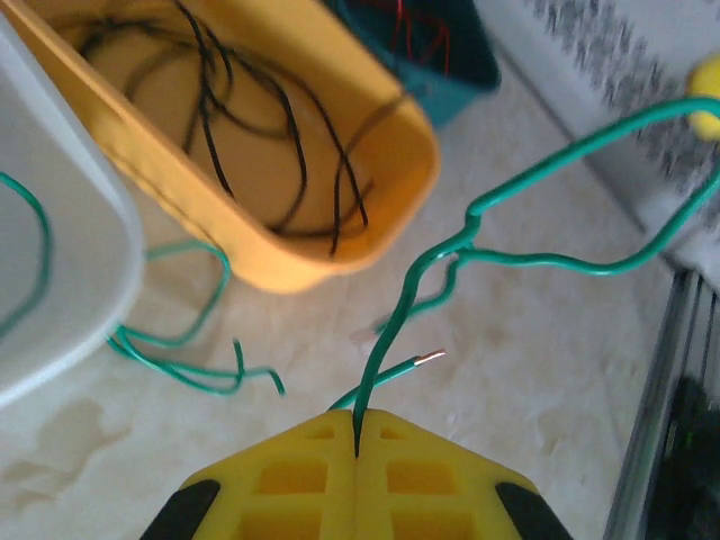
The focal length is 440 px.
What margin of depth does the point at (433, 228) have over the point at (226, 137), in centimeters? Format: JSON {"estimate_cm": 7.4}
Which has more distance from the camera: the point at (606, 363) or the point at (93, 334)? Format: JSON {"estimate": "point at (606, 363)"}
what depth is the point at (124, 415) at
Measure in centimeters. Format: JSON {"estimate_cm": 19.5}
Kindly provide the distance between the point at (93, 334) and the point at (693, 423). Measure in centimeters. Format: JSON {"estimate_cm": 50.9}
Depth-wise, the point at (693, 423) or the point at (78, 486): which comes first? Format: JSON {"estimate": "point at (78, 486)"}
